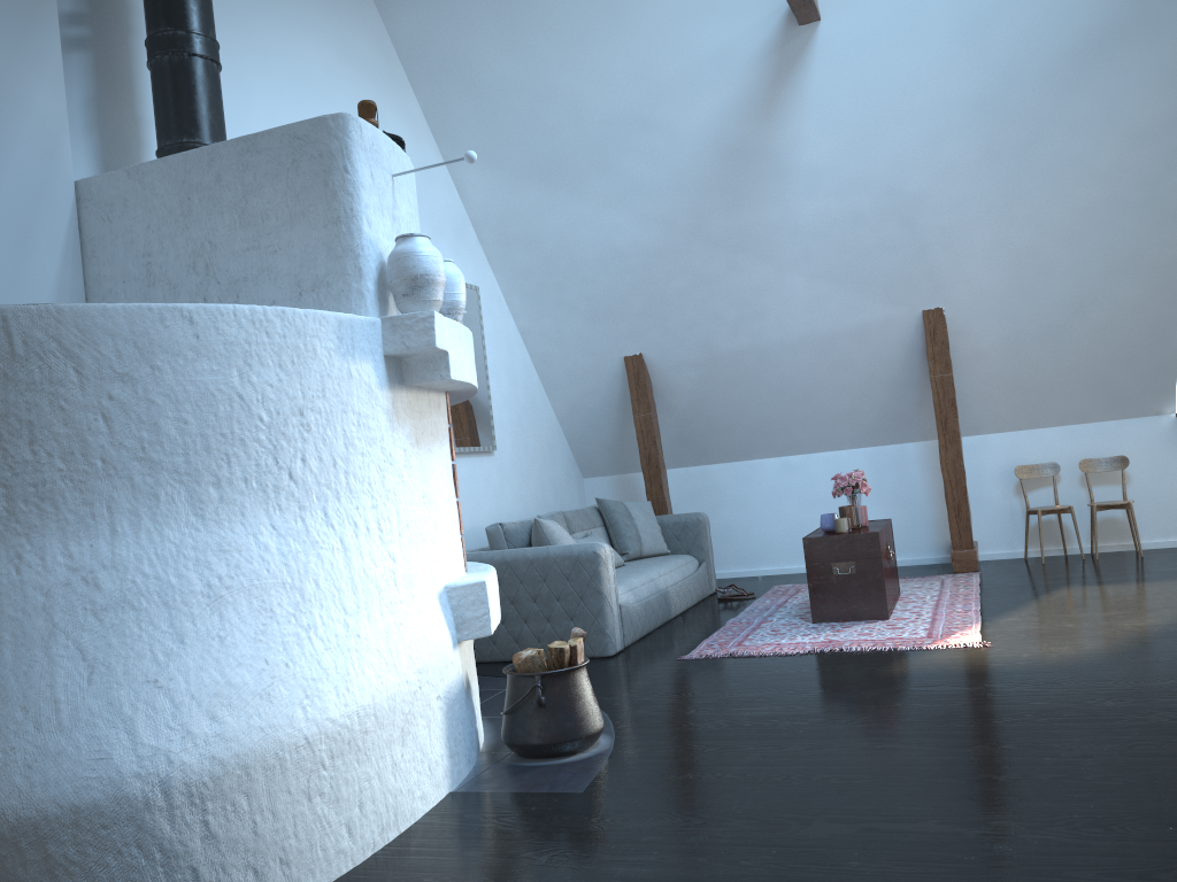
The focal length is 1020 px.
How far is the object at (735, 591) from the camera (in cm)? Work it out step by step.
Edge pixels: (717, 593), (753, 593)
Real size ≈ 26.2 cm
Size in the image = 753 - 717 = 36 px
Distance from the camera = focal length × real size / size in the image = 1020 × 26.2 / 36 = 742.3 cm
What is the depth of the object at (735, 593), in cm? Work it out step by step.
Edge pixels: (717, 596), (753, 593)
Real size ≈ 25.9 cm
Size in the image = √((753 - 717)² + (596 - 593)²) = 36 px
Distance from the camera = focal length × real size / size in the image = 1020 × 25.9 / 36 = 733.8 cm
